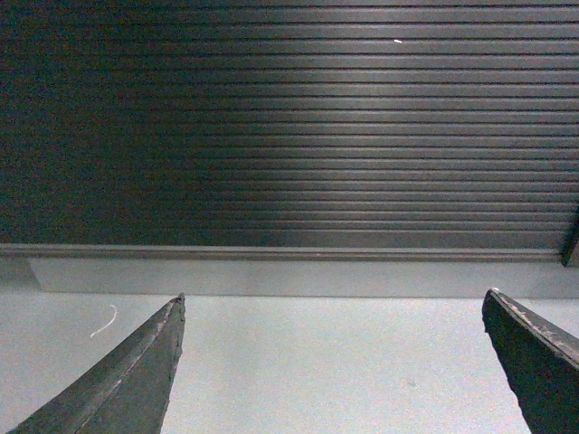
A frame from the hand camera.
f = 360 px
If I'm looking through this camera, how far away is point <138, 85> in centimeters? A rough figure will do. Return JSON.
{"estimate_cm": 63}
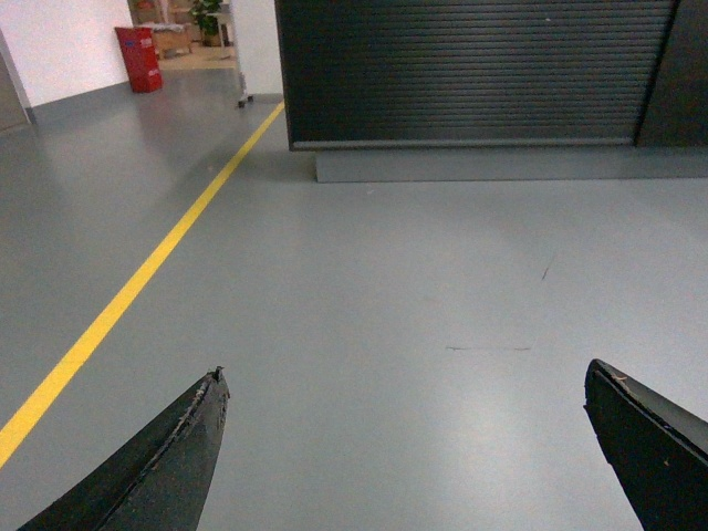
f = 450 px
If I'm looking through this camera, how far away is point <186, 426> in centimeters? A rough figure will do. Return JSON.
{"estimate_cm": 8}
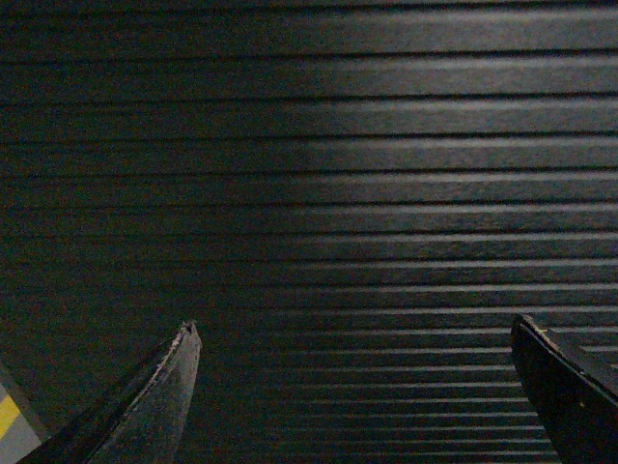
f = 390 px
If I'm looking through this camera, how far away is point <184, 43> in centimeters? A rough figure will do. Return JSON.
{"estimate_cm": 22}
